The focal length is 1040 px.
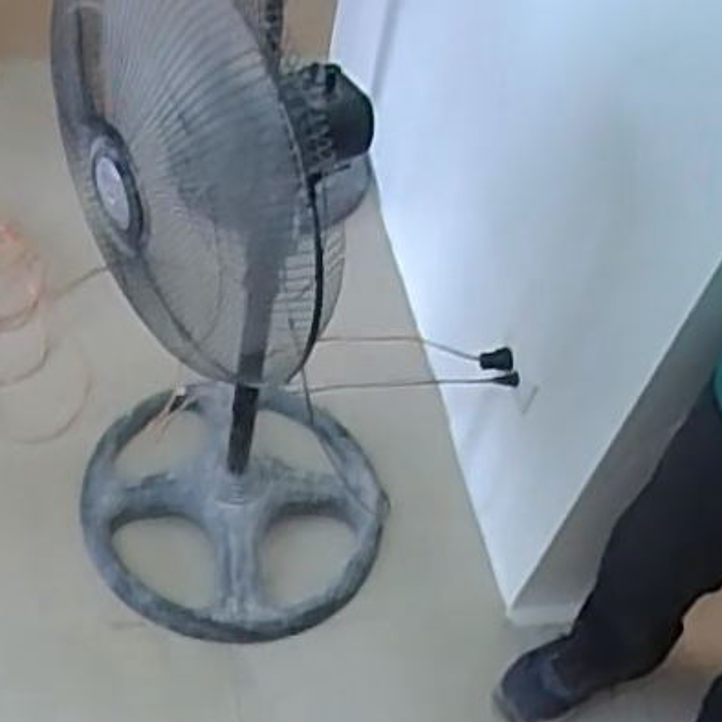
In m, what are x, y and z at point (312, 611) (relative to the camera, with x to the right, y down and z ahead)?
(-0.078, 0.387, 1.595)

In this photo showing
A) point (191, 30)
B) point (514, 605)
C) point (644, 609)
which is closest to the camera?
point (191, 30)

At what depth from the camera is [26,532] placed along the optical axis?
1648 millimetres

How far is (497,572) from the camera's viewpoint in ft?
5.398

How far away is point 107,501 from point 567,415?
0.736m

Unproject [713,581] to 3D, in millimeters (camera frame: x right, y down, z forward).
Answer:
(410, 264, 1298)

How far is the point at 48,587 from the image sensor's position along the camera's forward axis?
1.585 m

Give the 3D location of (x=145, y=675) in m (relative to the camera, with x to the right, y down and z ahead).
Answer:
(-0.327, 0.478, 1.528)

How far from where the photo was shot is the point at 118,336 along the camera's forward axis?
186.9 cm

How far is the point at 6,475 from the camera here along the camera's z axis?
170.3 centimetres

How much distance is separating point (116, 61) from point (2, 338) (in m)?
0.952

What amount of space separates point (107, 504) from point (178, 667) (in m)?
0.299

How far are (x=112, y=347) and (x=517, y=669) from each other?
885mm

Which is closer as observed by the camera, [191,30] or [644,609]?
[191,30]

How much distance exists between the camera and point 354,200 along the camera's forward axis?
7.971ft

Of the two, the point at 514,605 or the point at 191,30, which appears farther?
the point at 514,605

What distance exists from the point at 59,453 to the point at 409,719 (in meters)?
0.723

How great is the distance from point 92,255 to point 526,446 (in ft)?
2.908

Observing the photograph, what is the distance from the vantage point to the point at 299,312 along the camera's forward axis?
136.1 cm

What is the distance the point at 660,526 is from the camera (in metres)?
1.294

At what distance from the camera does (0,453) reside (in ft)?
5.652

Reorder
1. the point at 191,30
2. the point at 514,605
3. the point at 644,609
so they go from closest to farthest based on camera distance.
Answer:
the point at 191,30 < the point at 644,609 < the point at 514,605
